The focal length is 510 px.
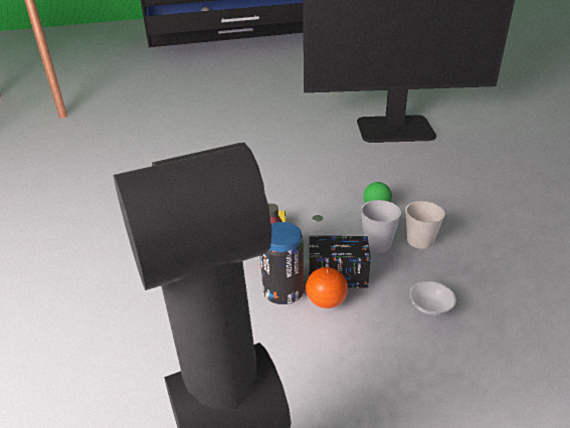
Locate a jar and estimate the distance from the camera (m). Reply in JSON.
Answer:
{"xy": [283, 265], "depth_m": 0.899}

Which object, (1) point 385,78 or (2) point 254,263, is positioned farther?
(1) point 385,78

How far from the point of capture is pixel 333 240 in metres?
0.99

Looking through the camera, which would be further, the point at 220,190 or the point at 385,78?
the point at 385,78

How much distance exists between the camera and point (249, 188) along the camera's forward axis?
41.4 centimetres

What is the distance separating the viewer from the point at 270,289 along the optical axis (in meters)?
0.94

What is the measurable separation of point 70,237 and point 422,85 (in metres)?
1.04

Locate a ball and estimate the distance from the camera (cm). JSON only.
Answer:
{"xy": [377, 192], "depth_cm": 117.0}

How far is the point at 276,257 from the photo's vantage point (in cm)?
88.9

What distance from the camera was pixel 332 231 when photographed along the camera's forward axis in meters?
1.15

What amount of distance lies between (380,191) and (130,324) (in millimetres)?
614

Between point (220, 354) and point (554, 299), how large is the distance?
2.430 ft

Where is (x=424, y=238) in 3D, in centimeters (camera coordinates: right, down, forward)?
(29.3, 5.2, 106.7)

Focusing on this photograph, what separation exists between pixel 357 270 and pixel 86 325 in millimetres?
512

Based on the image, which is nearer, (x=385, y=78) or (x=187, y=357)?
(x=187, y=357)

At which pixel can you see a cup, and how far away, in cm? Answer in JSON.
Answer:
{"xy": [422, 230], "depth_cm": 105.2}

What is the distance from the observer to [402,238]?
3.673ft

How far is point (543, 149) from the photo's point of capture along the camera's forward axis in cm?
144.2

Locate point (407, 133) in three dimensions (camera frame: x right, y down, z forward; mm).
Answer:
(368, -243, 1527)

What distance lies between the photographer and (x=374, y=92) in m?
1.82
